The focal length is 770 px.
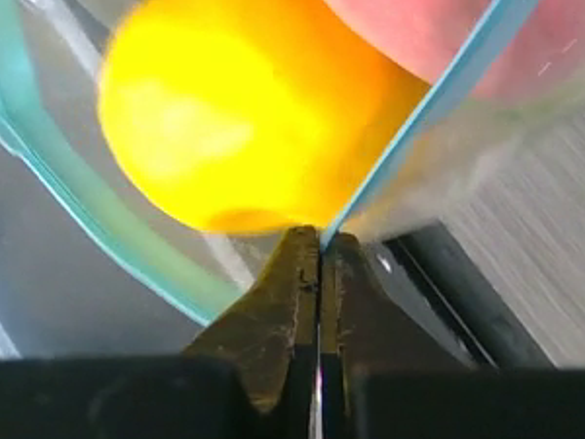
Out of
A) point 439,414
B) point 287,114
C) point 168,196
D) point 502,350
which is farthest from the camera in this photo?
point 502,350

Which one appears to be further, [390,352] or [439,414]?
[390,352]

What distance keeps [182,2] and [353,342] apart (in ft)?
0.299

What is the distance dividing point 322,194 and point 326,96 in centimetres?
2.0

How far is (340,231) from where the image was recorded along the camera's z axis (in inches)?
5.40

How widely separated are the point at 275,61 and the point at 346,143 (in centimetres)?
2.0

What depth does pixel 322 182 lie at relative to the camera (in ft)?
0.485

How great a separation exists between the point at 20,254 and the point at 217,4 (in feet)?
2.065

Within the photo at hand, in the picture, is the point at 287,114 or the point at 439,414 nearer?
the point at 439,414

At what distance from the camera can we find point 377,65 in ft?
0.461

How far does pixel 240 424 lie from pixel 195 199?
0.385 feet

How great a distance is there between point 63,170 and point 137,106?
6.0 centimetres

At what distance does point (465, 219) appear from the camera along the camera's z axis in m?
0.407

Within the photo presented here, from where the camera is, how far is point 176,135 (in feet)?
0.506

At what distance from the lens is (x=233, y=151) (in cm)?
14.9

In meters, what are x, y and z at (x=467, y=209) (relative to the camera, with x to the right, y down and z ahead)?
(0.093, -0.005, 0.404)

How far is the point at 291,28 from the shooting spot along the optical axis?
142 mm

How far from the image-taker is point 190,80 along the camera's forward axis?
0.149 metres

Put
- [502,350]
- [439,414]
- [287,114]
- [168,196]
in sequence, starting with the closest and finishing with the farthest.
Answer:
[439,414]
[287,114]
[168,196]
[502,350]

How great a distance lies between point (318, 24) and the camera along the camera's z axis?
5.55 inches

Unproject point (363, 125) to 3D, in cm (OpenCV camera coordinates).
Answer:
(1.3, -1.8, 14.3)

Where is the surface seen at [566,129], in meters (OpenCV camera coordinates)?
(0.130, -0.042, 0.353)

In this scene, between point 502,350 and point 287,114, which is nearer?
point 287,114
